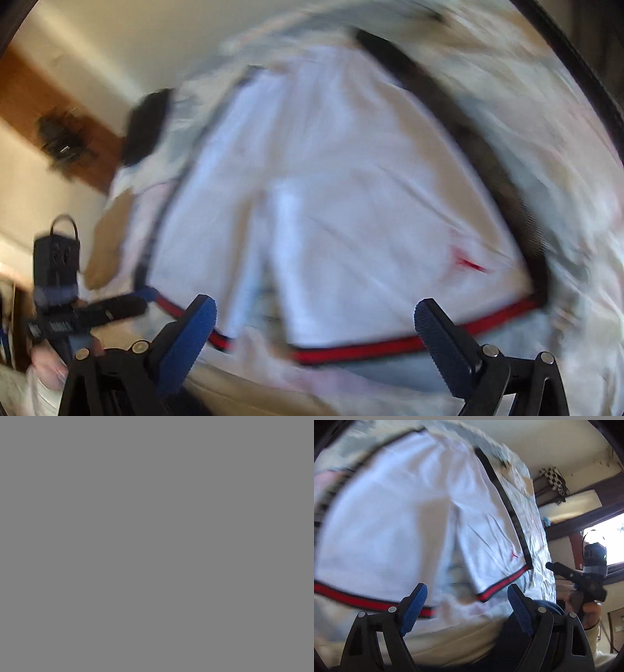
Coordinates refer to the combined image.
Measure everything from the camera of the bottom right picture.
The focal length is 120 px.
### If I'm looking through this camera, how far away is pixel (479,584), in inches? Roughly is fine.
12 in

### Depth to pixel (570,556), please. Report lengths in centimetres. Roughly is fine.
129 cm

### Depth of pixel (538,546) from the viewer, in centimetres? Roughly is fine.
57 cm

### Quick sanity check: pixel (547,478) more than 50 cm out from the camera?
yep

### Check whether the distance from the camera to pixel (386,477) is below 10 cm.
nope

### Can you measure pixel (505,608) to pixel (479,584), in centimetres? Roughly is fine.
14 cm

